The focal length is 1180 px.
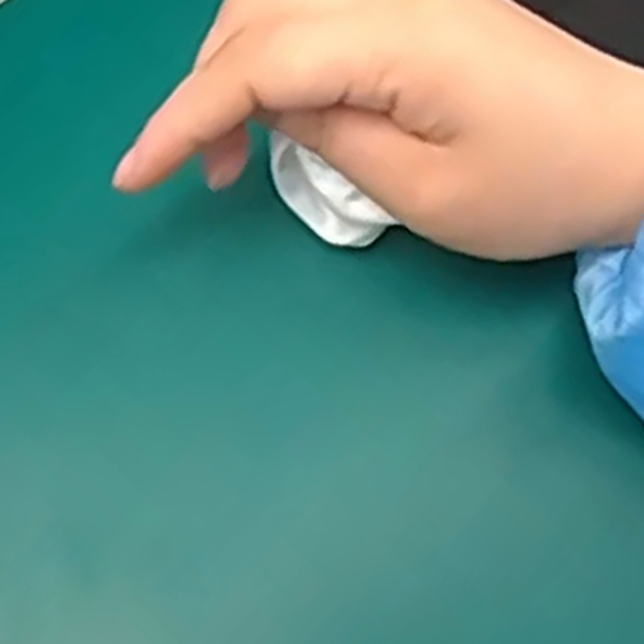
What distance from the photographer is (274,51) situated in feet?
0.877

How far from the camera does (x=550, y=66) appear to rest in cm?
27.6

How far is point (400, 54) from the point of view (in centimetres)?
26.1

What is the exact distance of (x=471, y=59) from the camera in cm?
26.3

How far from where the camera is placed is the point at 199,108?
27.3 centimetres

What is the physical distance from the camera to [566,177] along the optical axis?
0.279 m

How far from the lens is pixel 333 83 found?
26.6cm

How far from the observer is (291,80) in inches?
10.47

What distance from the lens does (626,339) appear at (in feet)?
0.931
